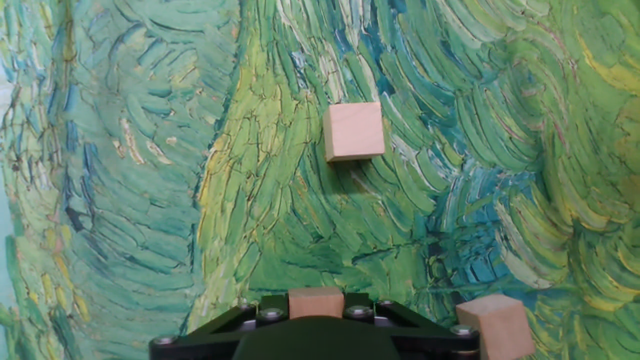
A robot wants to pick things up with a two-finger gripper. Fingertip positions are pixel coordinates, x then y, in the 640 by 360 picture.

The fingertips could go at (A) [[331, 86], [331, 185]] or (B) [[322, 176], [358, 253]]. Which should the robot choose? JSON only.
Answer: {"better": "A", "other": "misses"}

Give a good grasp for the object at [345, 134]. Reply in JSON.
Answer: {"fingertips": [[307, 137], [390, 133]]}

